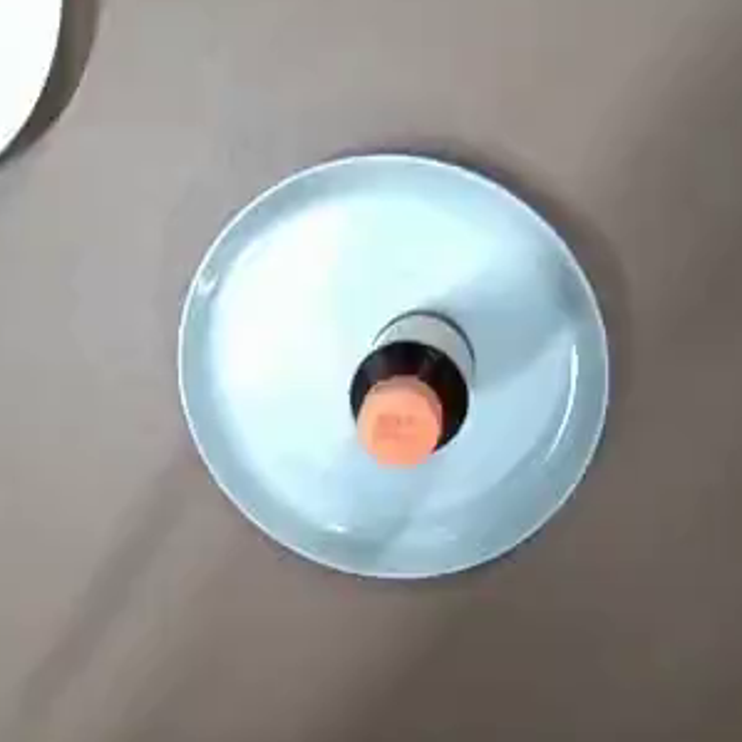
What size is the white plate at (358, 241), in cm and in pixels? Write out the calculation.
Actual size ~ 18.5 cm
Edge pixels: (179, 367), (606, 367)
Apparent size = 606 - 179 = 427 px
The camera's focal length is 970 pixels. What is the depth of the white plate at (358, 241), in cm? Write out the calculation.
Distance = focal length * actual size / apparent size = 970 * 18.5 / 427 = 42.0 cm
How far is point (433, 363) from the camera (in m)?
0.351
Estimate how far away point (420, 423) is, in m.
0.330
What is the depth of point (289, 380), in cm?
43.1
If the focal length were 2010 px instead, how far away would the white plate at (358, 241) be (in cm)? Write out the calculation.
Distance = focal length * actual size / apparent size = 2010 * 18.5 / 427 = 87.1 cm
